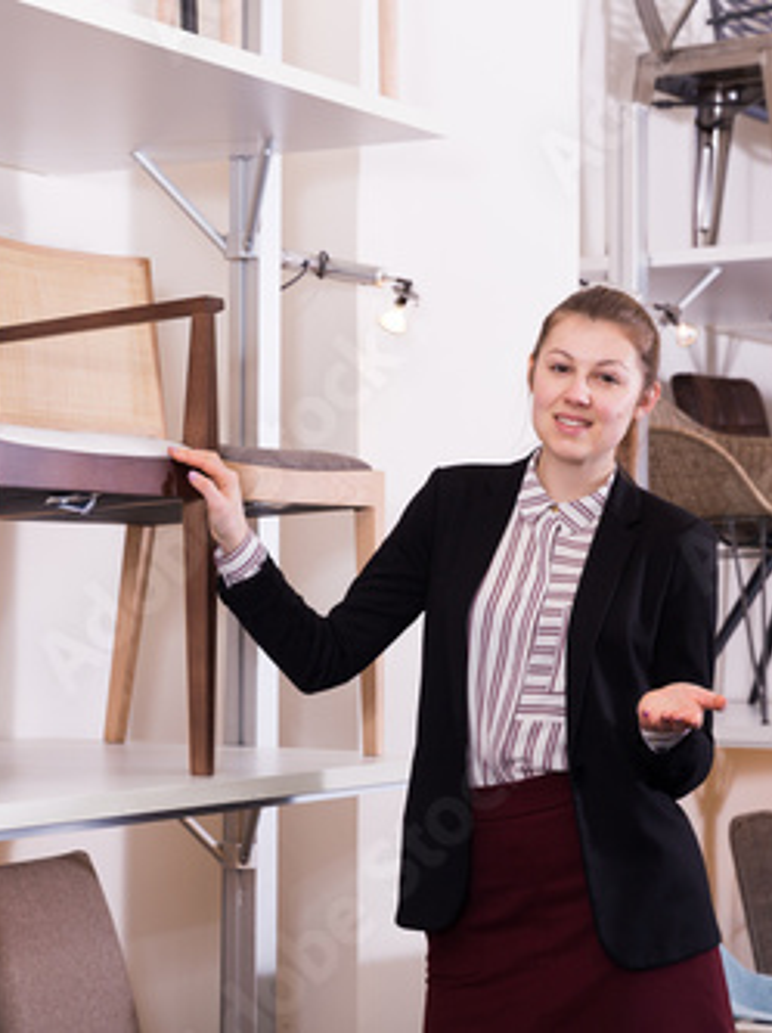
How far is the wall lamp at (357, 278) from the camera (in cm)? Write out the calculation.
Edge pixels: (280, 259), (409, 309)
True size ≈ 25.0 cm
Size in pixels = √((409 − 280)² + (309 − 259)²) = 138 px
Focal length ≈ 2050 px
Depth = focal length × true size ÷ size in pixels = 2050 × 25.0 ÷ 138 = 371.4 cm
